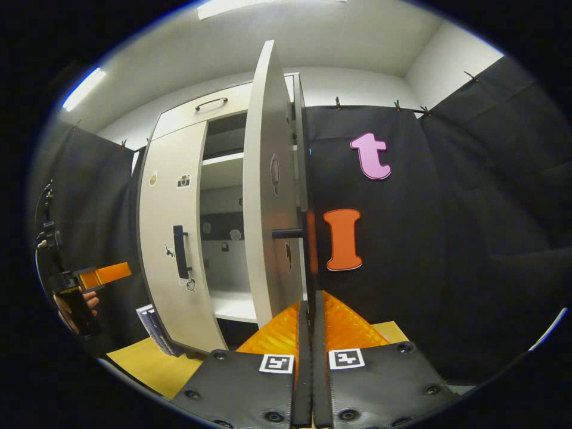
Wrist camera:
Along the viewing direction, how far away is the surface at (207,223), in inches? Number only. 28.4
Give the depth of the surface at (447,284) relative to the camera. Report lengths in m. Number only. 0.584
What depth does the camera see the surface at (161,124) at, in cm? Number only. 48.2
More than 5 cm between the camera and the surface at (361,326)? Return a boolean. True
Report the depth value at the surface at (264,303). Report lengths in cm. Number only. 14.1
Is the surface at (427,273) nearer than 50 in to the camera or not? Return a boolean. True
